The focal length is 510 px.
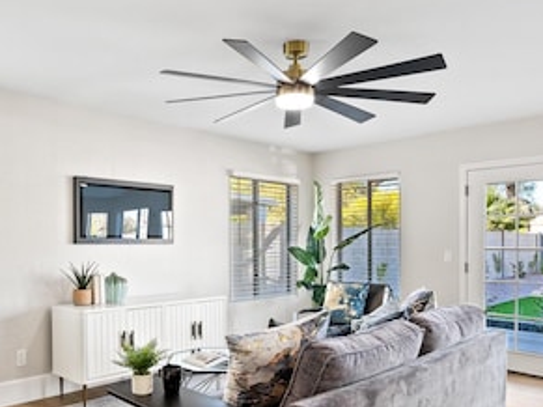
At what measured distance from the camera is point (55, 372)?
378 cm

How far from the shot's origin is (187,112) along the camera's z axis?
458 cm

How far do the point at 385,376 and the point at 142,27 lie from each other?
2.17 meters

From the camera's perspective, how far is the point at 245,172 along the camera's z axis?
5722 mm

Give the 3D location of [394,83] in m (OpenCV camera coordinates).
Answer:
(0.88, -0.87, 4.07)

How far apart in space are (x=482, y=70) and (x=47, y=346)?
3.76m

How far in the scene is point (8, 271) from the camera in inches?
143

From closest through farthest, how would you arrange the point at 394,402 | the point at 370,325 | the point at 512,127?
the point at 394,402 < the point at 370,325 < the point at 512,127

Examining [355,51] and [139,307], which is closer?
[355,51]

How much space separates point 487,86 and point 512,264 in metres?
1.83

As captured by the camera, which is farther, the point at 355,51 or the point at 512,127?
the point at 512,127

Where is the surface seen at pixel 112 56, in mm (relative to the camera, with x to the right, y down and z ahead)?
(-1009, -907, 3227)

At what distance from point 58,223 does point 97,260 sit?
47cm

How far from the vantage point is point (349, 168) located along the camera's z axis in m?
6.31

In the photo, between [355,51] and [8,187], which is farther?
[8,187]

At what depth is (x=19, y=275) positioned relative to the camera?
3.71 metres

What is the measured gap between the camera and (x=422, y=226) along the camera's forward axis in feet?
18.6

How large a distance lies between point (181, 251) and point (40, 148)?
5.51ft

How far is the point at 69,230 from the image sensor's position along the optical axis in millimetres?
4063

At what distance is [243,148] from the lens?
226 inches

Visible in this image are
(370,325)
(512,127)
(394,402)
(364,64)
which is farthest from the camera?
(512,127)

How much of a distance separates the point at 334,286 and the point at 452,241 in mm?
1243

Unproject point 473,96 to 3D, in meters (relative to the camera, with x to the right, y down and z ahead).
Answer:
(1.54, -0.81, 4.36)
